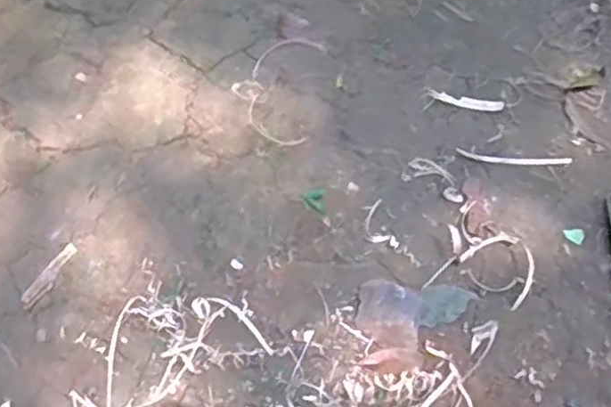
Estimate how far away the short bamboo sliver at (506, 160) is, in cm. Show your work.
Edge pixels: (457, 153), (572, 162)
Physical span ≈ 16.5 cm
Apparent span = √((572 − 457)² + (162 − 153)²) = 115 px
Focal length ≈ 710 px
Depth = focal length × physical span ÷ apparent span = 710 × 16.5 ÷ 115 = 101.9 cm
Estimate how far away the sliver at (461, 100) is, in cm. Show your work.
Edge pixels: (426, 95), (505, 108)
Physical span ≈ 11.9 cm
Apparent span = √((505 − 426)² + (108 − 95)²) = 80 px
Depth = focal length × physical span ÷ apparent span = 710 × 11.9 ÷ 80 = 105.6 cm
